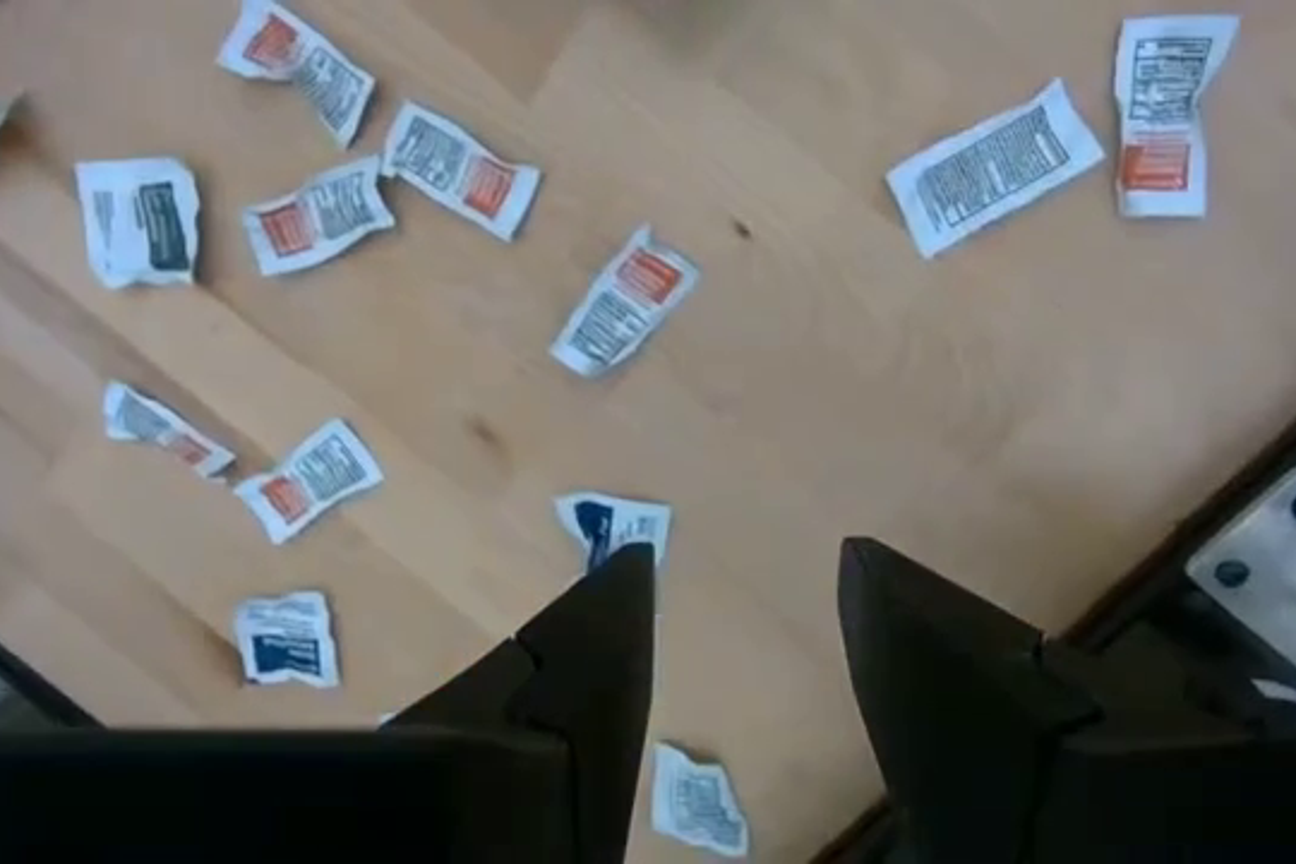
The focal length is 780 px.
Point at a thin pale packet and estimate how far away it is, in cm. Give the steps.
Location: (306, 226)
Edges: (306, 186), (338, 254)
Size in pixels = sqrt((338 - 306)^2 + (254 - 186)^2) = 75 px
Actual size: about 2.9 cm
Distance = focal length * actual size / size in pixels = 780 * 2.9 / 75 = 30.2 cm
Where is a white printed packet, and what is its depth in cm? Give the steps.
Location: (987, 169)
Edges: (972, 129), (1016, 209)
Size in pixels = sqrt((1016 - 972)^2 + (209 - 129)^2) = 91 px
Actual size: about 3.1 cm
Distance = focal length * actual size / size in pixels = 780 * 3.1 / 91 = 26.6 cm
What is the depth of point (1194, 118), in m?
0.246
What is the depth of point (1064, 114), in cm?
25.3
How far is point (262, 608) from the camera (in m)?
0.355
